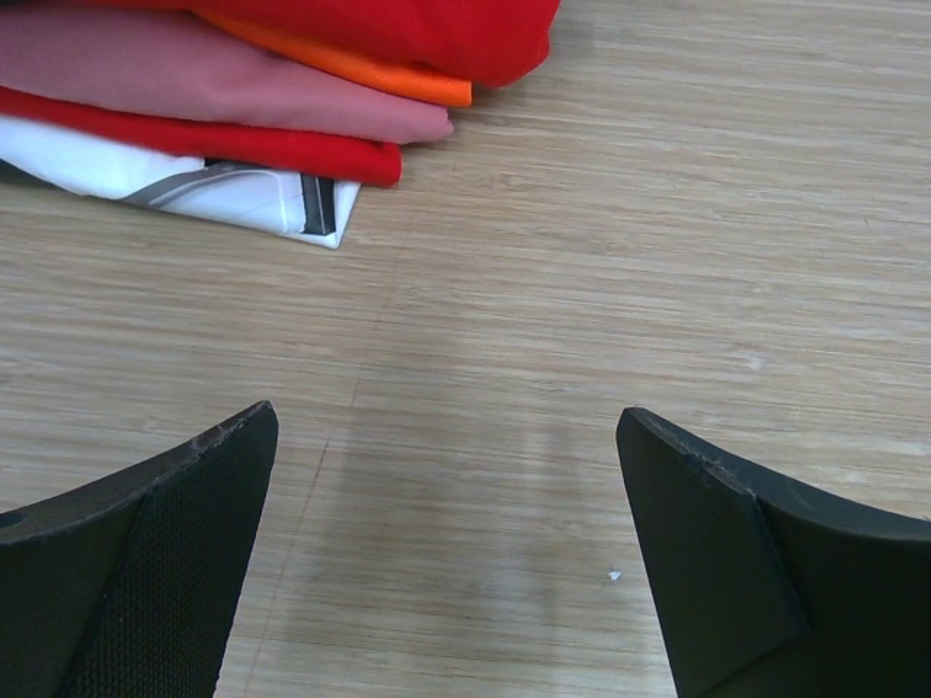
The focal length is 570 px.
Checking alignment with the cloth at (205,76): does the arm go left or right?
left
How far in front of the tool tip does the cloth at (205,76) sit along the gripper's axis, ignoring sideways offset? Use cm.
11.9 cm
